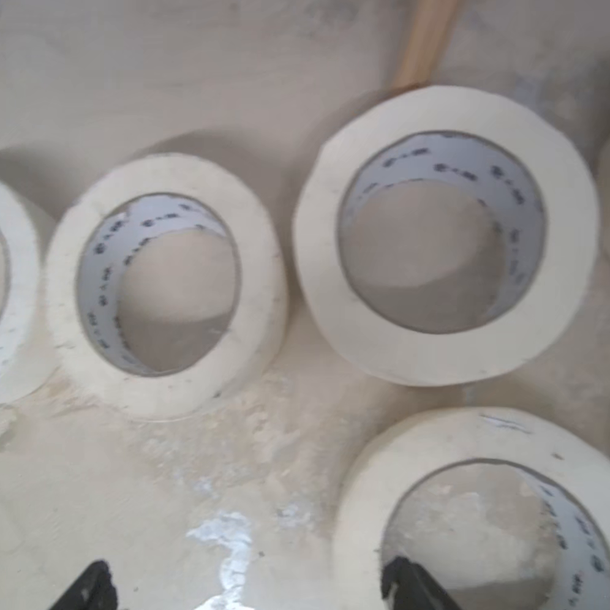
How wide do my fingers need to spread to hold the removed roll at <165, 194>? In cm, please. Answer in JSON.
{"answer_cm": 11.4}
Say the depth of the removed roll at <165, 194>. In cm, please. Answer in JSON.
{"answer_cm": 19.4}
